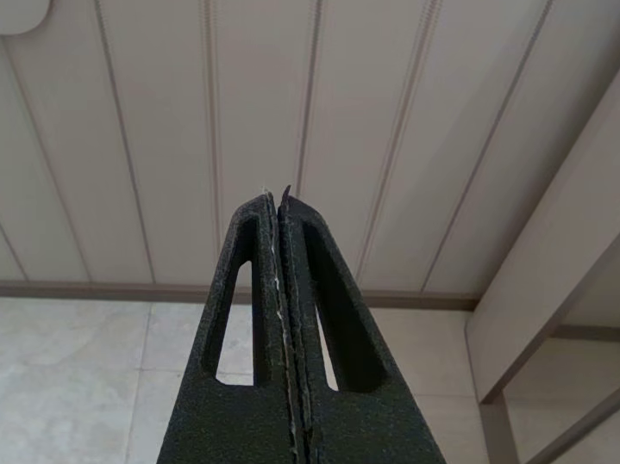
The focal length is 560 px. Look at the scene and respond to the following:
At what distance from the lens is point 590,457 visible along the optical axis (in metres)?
0.99

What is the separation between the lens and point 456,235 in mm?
937

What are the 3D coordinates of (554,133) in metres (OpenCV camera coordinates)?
(0.304, -0.124, 0.753)

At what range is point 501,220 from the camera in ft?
2.97

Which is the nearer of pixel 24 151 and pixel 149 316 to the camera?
pixel 24 151

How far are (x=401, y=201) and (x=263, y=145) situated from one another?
242 mm

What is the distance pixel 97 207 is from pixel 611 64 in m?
0.69

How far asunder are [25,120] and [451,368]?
2.721ft

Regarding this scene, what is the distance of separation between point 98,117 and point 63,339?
527 mm

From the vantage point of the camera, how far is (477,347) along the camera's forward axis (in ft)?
3.41

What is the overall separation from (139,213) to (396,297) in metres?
0.53

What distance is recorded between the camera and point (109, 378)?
3.154 feet

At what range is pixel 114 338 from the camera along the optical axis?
1.01m

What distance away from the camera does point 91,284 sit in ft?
3.33

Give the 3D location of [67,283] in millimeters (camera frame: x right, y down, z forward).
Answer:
(-473, 102, 1007)

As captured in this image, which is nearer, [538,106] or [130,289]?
[538,106]

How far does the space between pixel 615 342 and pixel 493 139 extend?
59.7 cm

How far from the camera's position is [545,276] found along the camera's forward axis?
0.80m

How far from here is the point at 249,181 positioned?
78.7cm

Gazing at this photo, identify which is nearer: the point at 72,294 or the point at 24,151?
the point at 24,151

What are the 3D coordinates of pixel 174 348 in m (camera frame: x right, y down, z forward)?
(-0.261, 0.222, 1.012)
